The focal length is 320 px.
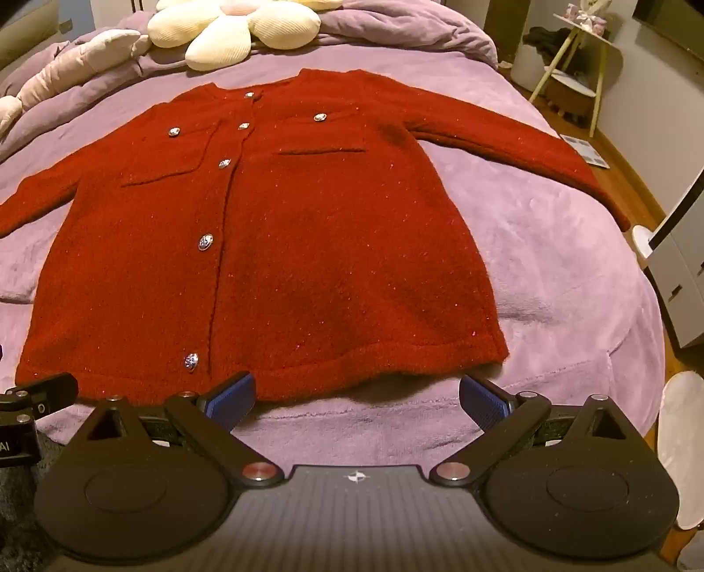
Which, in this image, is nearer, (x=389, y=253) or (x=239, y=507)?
(x=239, y=507)

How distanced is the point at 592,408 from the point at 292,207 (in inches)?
11.69

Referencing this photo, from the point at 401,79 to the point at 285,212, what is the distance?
1.462ft

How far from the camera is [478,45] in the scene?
65.9cm

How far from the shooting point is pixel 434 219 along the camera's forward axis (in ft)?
0.99

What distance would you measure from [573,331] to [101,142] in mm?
770

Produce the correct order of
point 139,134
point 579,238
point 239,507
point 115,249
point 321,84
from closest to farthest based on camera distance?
point 239,507, point 115,249, point 579,238, point 139,134, point 321,84

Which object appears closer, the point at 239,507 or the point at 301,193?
the point at 239,507

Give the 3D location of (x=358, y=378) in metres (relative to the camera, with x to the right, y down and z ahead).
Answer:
(0.001, 0.060, 0.239)

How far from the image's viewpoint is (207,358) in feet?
0.77

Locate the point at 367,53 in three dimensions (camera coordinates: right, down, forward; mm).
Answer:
(24, -590, 641)

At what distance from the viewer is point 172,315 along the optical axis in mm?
254

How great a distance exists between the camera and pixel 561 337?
0.887ft

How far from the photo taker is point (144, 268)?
0.28 metres

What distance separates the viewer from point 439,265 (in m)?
0.28

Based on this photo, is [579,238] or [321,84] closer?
[579,238]

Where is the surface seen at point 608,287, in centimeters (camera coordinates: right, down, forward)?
(28.5, -1.0, 29.4)

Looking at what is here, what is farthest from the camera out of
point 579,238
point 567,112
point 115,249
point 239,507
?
point 567,112

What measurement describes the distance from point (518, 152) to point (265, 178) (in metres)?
0.34

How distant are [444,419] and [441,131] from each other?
0.36m

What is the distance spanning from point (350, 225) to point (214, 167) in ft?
0.64

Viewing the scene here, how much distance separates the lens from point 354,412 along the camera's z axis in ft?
0.79

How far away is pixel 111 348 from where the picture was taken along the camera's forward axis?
23.7cm
